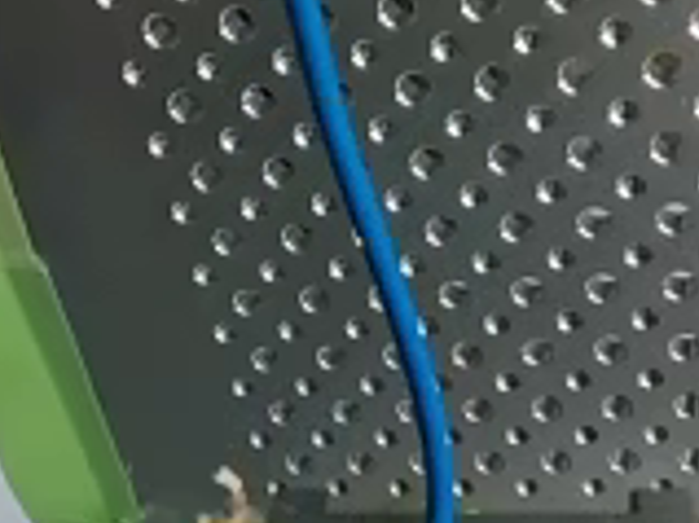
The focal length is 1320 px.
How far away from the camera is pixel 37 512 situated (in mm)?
454

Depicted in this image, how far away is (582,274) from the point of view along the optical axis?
34.4cm

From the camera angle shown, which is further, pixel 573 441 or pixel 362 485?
pixel 362 485

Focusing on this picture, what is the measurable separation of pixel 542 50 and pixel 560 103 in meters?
0.01

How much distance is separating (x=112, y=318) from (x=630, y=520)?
0.942 ft

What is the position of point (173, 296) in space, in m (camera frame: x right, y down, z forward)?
(-0.050, 0.010, 0.383)

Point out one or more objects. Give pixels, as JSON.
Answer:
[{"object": "blue cable", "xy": [371, 226]}]

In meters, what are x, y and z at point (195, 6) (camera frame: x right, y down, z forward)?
(-0.037, -0.061, 0.330)

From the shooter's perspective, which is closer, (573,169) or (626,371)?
(573,169)

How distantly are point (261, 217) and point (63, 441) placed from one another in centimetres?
11.9

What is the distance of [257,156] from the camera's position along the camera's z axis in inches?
13.75

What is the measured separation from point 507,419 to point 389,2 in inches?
4.97

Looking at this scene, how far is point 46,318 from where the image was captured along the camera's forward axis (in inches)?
15.77

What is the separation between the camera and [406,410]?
391 millimetres

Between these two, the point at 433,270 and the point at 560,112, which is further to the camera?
the point at 433,270

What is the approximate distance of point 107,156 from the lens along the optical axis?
0.36m

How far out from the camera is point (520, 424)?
1.240 feet

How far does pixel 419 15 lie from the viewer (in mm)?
316
